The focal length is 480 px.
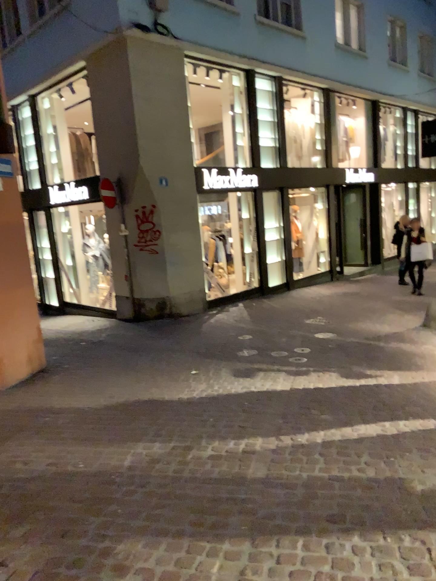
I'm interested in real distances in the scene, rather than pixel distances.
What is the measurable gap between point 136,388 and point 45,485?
6.09ft

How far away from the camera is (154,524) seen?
250 cm

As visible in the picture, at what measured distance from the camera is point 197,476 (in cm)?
297

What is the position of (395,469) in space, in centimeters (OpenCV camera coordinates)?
(106, 111, 286)

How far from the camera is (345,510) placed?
2.49 metres

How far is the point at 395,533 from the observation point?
2.27 m

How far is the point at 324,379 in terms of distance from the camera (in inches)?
186

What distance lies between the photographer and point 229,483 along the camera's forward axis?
113 inches

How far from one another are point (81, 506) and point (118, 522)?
0.98 feet

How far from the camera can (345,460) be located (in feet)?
9.91

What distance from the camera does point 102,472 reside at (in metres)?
3.11

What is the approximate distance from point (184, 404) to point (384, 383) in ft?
6.11

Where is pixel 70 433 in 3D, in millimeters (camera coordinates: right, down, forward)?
(-1152, 1174, 3773)

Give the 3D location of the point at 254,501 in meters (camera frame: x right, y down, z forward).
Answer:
(0.21, 1.20, 2.65)

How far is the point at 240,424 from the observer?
3766 millimetres
